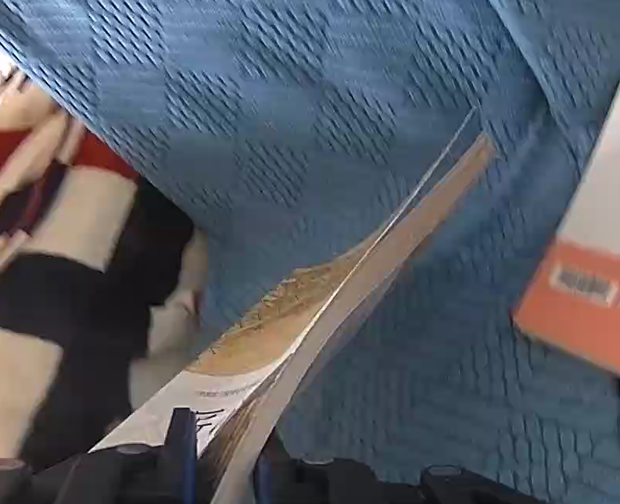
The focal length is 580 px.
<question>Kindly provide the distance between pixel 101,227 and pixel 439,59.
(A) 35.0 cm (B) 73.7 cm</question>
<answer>(A)</answer>
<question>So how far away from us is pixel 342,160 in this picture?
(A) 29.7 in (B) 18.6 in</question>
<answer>(B)</answer>
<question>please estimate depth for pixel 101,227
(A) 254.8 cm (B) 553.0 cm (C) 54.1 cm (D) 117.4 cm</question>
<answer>(C)</answer>
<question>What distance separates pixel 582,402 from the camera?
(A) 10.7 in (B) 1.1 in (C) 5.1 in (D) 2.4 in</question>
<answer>(A)</answer>
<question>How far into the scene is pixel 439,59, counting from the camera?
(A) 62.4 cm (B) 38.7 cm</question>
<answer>(B)</answer>
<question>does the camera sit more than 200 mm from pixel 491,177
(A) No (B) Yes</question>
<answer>(B)</answer>
